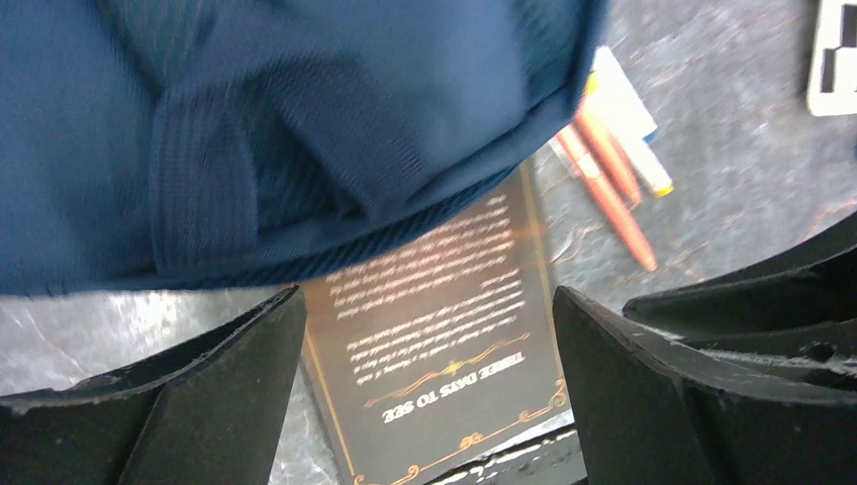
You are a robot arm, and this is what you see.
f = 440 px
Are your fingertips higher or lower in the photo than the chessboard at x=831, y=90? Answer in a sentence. The fingertips are lower in the photo.
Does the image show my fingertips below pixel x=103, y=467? No.
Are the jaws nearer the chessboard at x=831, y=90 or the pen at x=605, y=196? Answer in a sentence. Of the chessboard at x=831, y=90 and the pen at x=605, y=196, the one with less distance to the fingertips is the pen.
